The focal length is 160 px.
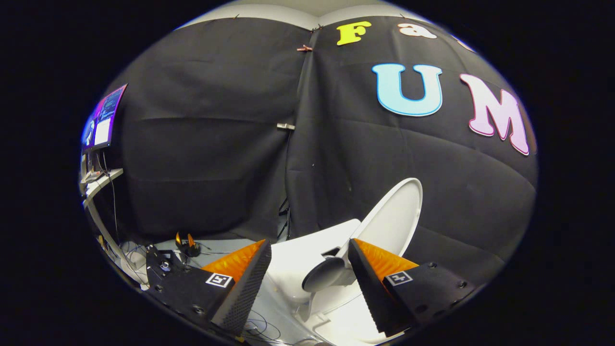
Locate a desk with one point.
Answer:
[98,185]

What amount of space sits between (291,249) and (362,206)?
1.631ft

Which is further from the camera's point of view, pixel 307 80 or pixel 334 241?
pixel 307 80

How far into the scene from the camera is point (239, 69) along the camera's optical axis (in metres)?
0.620

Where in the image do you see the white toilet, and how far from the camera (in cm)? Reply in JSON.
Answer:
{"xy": [298, 259], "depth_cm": 33.0}

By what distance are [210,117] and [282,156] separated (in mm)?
551

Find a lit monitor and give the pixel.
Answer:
(103, 120)

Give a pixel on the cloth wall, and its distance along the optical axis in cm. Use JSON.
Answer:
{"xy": [336, 158], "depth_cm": 87.8}

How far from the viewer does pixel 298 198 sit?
3.626 feet

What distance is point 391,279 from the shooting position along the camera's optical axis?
63 mm

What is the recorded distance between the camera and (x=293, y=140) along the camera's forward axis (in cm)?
102.3

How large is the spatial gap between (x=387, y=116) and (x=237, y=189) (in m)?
0.965

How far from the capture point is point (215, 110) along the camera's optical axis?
0.662 m

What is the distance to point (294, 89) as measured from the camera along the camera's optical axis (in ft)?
2.928

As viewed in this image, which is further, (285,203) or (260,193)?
(285,203)

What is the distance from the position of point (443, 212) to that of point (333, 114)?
0.801 metres

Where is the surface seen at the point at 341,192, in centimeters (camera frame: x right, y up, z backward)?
(17.1, -8.5, -86.8)

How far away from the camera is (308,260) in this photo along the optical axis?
333 millimetres

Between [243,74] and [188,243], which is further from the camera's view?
[188,243]

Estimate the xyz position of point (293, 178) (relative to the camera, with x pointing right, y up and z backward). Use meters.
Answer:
(-0.123, 0.009, -1.071)

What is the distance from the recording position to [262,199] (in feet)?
3.520
